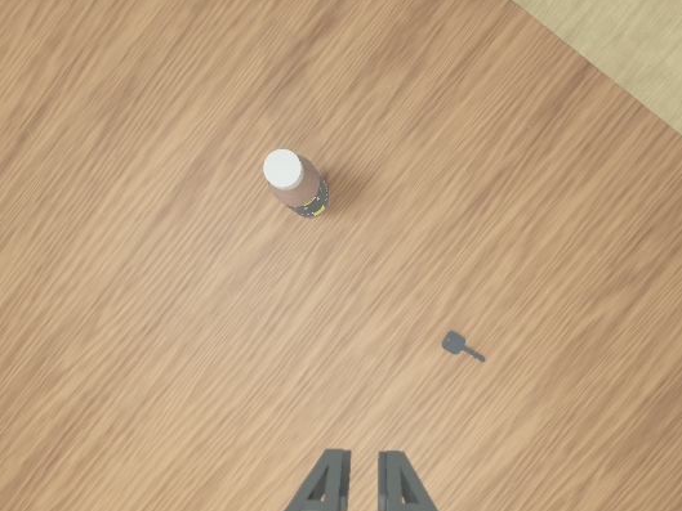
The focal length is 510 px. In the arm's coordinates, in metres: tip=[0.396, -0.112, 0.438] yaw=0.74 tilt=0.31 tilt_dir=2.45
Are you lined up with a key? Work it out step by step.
Key: at (458, 345)
Where the gripper would land: (386, 327)
Offset right in the image ≈ 0.076 m
Offset up in the image ≈ -0.016 m
Image right, in the arm's axes = (cos(yaw), sin(yaw)) = (cos(0.74), sin(0.74)) = (0.738, 0.674)
Image up, in the arm's axes = (-sin(yaw), cos(yaw)) = (-0.674, 0.738)
Move = offset right × image right + offset up × image up = 0.076 × (0.738, 0.674) + (-0.016) × (-0.674, 0.738) = (0.067, 0.039) m
New position = tip + move = (0.396, -0.112) + (0.067, 0.039) = (0.463, -0.073) m
Distance to move = √(0.067² + 0.039²) = 0.078 m
Lined up (within 0.02 m)? 0.078 ≥ 0.02, so no
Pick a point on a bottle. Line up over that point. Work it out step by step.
Bottle: at (297, 183)
Where the gripper would land: (386, 327)
Offset right in the image ≈ -0.074 m
Offset up in the image ≈ 0.125 m
Image right, in the arm's axes = (cos(yaw), sin(yaw)) = (cos(0.74), sin(0.74)) = (0.738, 0.674)
Image up, in the arm's axes = (-sin(yaw), cos(yaw)) = (-0.674, 0.738)
Move = offset right × image right + offset up × image up = -0.074 × (0.738, 0.674) + 0.125 × (-0.674, 0.738) = (-0.139, 0.042) m
New position = tip + move = (0.396, -0.112) + (-0.139, 0.042) = (0.257, -0.070) m
Distance to move = √((-0.139)² + 0.042²) = 0.145 m
Lined up before the move (within 0.02 m)? 0.145 ≥ 0.02, so no
